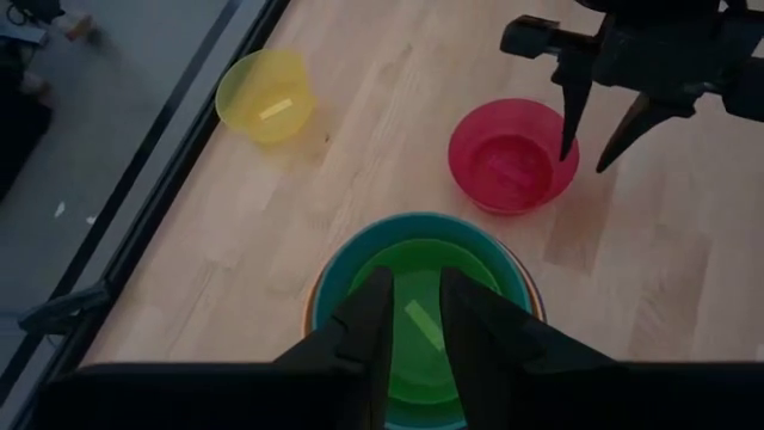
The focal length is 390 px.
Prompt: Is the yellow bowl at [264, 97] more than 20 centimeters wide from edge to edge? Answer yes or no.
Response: no

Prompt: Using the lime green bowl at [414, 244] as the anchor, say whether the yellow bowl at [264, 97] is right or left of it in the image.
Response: left

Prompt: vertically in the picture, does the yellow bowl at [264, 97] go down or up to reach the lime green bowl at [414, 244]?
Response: down

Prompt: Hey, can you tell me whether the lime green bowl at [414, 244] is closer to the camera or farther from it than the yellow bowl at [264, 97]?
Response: closer

